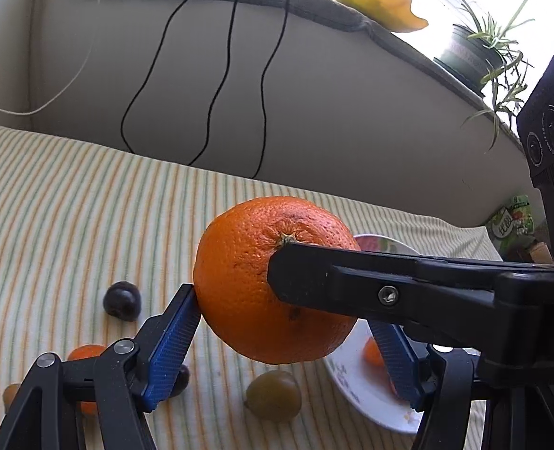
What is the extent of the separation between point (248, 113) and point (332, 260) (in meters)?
0.364

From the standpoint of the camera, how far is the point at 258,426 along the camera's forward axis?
0.471 ft

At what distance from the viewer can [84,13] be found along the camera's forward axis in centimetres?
23.2

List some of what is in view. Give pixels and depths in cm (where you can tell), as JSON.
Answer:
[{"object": "dark plum", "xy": [122, 300], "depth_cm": 14.7}, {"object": "brown fruit", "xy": [11, 393]}, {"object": "white flowered plate", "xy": [356, 375], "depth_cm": 17.4}, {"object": "green-brown plum", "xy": [274, 395], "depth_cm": 13.9}, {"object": "large orange", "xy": [241, 284], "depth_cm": 9.4}, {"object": "small mandarin", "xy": [85, 354]}]

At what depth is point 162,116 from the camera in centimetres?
36.1

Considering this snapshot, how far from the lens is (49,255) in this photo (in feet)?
0.502

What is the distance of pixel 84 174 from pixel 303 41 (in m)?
0.302

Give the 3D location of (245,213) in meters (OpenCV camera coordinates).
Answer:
(-0.012, -0.004, 0.107)

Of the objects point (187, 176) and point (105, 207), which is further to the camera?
point (187, 176)

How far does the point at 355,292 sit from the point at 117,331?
0.149 m

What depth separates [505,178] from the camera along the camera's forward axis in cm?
60.0

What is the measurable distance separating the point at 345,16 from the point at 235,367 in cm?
40.2

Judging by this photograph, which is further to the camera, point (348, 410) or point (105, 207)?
point (105, 207)

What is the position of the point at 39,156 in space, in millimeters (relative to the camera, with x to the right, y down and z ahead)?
(-215, -58, 191)

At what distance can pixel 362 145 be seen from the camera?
0.475 m

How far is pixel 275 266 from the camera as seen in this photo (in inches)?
3.38

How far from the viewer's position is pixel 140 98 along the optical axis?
1.096ft

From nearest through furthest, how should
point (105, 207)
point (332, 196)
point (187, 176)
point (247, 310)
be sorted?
point (247, 310), point (105, 207), point (187, 176), point (332, 196)
